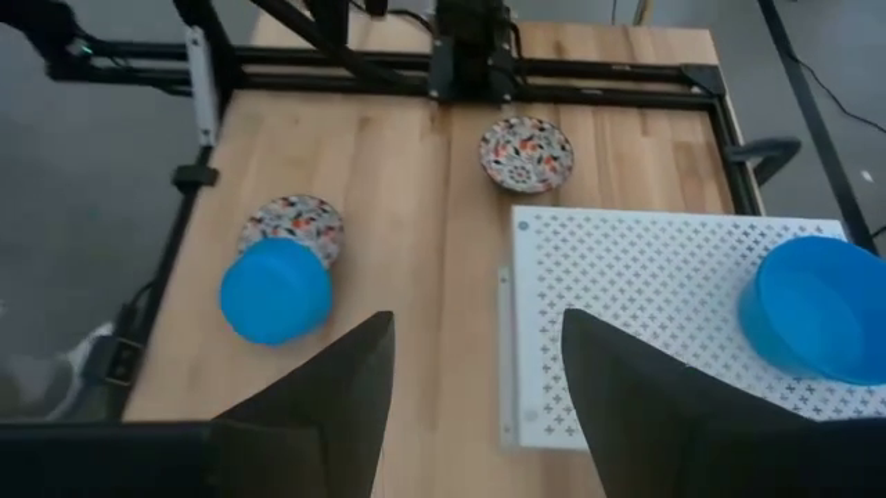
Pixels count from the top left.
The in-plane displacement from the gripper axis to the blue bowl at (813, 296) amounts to 31.6 cm to the right and 11.7 cm down.
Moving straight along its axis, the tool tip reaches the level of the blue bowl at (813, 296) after 25.3 cm.
